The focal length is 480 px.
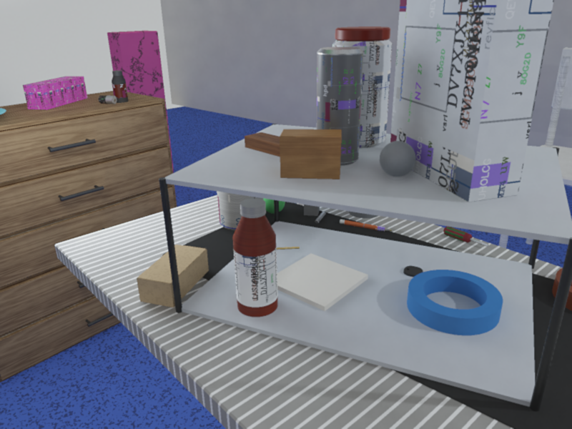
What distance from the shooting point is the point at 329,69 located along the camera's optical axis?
21.34 inches

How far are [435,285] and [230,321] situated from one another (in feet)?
0.896

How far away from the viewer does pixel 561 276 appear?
40.8cm

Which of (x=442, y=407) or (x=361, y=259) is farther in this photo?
(x=361, y=259)

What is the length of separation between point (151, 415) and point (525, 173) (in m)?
1.162

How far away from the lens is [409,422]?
45.5cm

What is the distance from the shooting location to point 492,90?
431 millimetres

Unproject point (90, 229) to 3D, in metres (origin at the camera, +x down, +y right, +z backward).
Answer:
(0.048, -0.615, -1.516)

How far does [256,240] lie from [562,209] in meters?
0.316

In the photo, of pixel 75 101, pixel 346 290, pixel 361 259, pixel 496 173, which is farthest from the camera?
pixel 75 101

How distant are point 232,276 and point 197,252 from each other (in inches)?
2.40

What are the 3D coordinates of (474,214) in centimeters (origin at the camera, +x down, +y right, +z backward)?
(0.0, 17.3, -44.4)

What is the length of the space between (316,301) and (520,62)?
355 millimetres

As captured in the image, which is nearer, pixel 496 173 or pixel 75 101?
pixel 496 173

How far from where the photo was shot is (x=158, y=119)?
62.78 inches

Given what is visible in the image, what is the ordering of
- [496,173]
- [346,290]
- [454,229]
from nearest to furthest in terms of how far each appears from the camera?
[496,173]
[346,290]
[454,229]

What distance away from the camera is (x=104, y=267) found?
0.739 meters

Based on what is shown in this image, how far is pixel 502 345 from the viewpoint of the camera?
0.543 meters

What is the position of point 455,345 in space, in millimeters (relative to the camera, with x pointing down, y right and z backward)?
(148, 191, -545)

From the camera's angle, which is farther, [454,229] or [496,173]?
[454,229]

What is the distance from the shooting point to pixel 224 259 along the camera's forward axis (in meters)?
0.754

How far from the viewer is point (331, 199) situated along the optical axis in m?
0.484

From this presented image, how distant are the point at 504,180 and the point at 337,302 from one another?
26.0 cm
